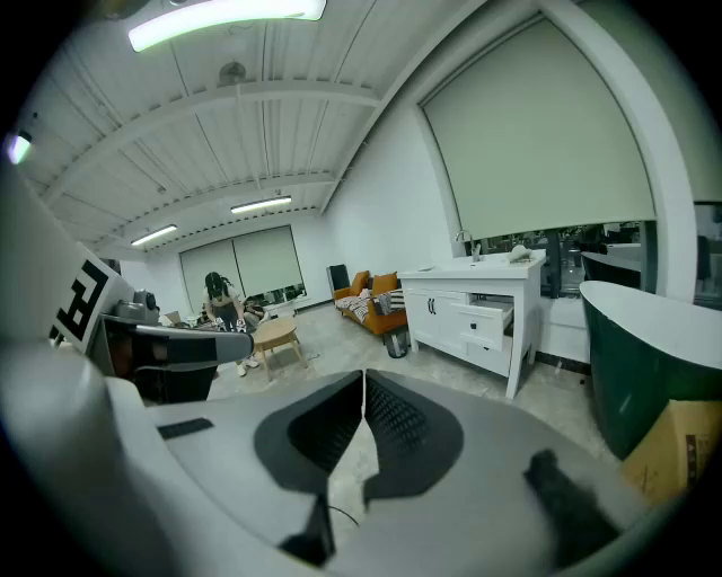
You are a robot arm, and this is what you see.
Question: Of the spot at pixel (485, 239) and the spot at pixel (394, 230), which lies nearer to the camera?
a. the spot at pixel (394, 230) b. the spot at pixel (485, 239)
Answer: b

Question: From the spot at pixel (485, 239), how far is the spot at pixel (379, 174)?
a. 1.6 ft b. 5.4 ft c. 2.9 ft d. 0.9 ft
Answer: b

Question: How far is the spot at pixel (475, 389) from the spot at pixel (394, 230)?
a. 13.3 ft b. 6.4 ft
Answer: b

